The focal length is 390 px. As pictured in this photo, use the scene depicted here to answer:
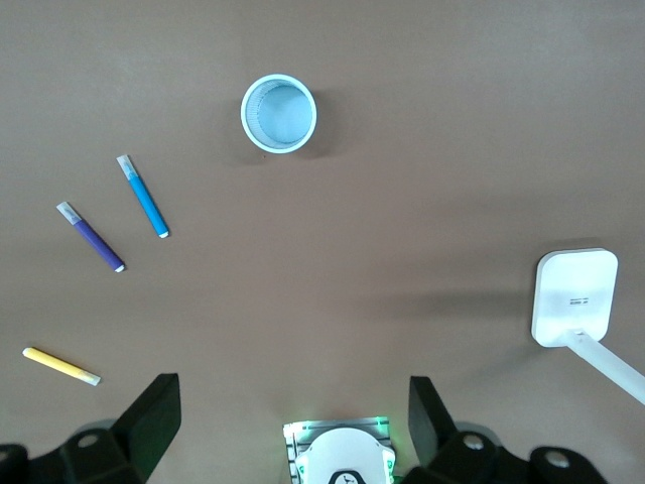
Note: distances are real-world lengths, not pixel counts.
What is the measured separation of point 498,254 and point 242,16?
511 millimetres

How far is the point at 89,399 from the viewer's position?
27.89 inches

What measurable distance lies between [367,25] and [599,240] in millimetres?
481

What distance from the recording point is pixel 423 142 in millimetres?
565

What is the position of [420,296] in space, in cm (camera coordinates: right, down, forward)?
(15.7, 8.8, 64.1)

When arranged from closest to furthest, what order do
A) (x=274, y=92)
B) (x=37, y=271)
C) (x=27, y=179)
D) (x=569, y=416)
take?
(x=274, y=92) → (x=27, y=179) → (x=37, y=271) → (x=569, y=416)

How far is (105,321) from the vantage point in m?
0.66

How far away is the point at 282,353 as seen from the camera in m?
0.68

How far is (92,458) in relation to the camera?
0.10 meters

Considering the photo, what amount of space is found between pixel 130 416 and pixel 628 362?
82.9cm

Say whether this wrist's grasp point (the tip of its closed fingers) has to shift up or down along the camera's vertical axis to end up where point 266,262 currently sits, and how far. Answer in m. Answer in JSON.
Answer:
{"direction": "up", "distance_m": 0.029}

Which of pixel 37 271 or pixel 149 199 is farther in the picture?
pixel 37 271

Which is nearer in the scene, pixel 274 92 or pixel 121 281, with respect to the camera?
pixel 274 92

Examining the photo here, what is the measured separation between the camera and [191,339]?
2.190 ft

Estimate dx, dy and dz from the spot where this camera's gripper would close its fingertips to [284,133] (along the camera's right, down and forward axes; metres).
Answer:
(-0.047, -0.217, 0.395)

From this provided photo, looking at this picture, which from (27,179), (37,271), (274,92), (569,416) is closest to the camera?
(274,92)

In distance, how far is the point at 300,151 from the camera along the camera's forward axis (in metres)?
0.57

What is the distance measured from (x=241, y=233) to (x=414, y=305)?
1.000 feet

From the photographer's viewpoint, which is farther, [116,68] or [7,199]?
[7,199]

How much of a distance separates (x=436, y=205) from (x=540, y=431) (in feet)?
1.61

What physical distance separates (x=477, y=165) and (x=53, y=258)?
0.68m

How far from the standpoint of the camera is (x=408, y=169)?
1.894 ft

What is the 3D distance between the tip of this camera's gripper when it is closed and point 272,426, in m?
0.63

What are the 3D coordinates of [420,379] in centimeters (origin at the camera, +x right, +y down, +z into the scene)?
(3.4, 4.9, 13.9)

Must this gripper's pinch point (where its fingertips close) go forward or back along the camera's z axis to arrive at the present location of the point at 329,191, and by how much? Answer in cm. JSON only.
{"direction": "forward", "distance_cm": 42.4}

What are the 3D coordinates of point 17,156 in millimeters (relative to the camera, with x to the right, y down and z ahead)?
(-457, -129, 574)

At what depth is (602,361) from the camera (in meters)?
0.55
